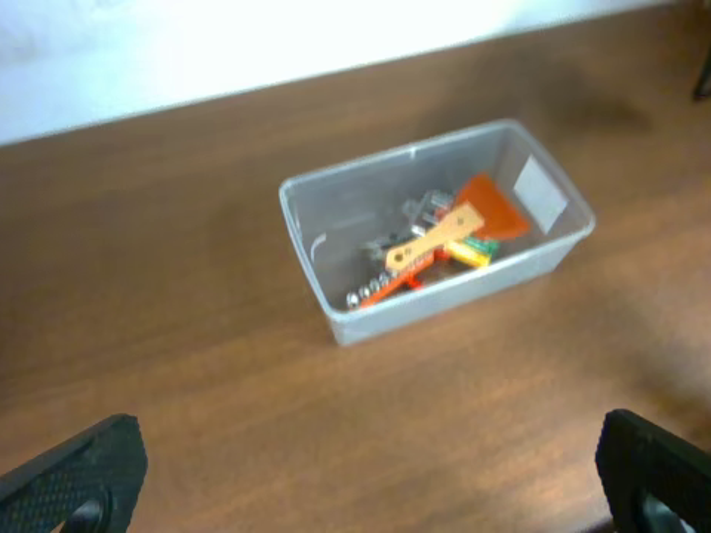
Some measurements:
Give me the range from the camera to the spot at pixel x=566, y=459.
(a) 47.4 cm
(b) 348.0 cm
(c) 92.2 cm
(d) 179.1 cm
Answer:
a
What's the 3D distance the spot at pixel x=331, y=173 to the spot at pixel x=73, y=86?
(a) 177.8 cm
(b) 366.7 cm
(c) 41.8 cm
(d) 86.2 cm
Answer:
c
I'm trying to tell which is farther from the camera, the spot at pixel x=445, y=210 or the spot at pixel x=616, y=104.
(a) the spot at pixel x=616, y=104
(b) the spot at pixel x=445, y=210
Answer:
a
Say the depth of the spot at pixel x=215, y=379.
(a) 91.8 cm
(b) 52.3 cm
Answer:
b
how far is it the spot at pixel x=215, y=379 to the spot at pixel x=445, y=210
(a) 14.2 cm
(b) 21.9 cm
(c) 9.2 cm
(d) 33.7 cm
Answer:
d
